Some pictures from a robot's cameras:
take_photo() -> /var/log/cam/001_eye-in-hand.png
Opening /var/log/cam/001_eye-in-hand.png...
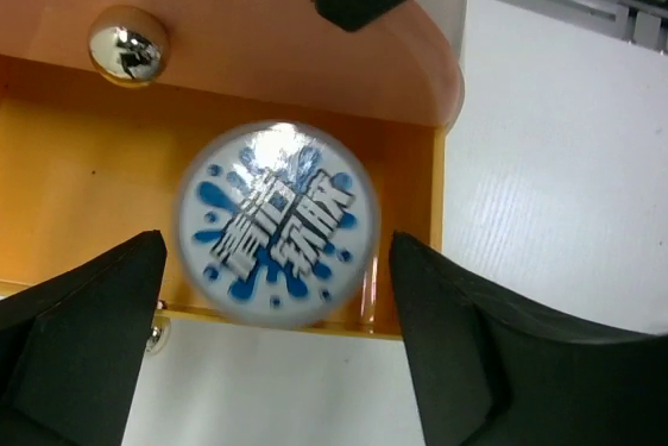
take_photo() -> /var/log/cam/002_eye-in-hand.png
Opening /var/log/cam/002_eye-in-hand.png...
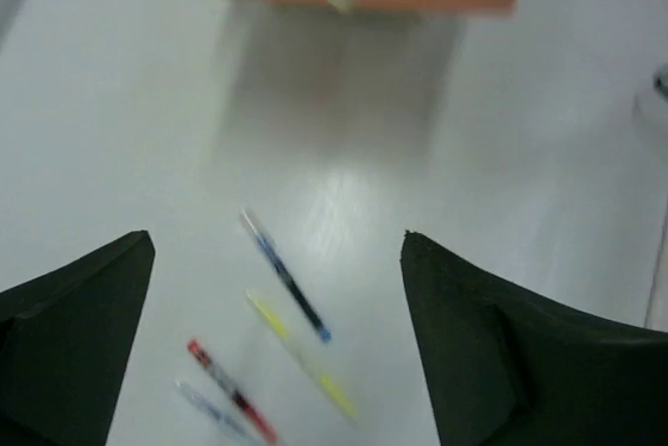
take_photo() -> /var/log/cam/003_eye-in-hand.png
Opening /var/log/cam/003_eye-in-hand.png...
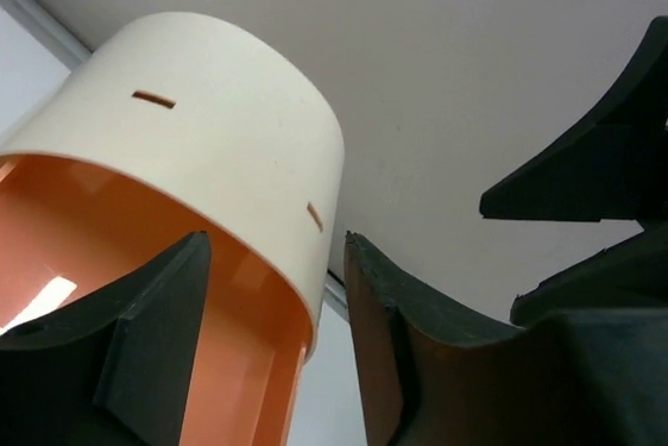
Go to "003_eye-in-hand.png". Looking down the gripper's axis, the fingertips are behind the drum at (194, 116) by 0.106 m.
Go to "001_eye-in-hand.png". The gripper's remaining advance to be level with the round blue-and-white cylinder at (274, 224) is 0.015 m.
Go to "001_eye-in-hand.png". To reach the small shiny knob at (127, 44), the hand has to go left.
